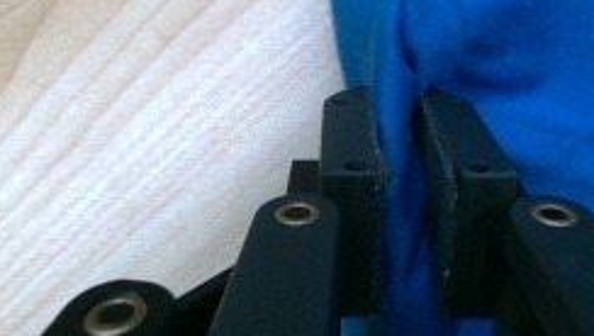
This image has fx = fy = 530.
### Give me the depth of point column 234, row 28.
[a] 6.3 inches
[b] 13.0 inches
a

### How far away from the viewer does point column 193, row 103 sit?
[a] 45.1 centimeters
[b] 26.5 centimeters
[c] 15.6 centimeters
c

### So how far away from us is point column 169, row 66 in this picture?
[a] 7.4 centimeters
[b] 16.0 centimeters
b

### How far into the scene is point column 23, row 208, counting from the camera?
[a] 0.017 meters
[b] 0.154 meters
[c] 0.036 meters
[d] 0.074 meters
b

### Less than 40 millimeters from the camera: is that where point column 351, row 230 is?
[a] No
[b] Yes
a

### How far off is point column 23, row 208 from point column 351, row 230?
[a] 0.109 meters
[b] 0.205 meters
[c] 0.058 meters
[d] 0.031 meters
a

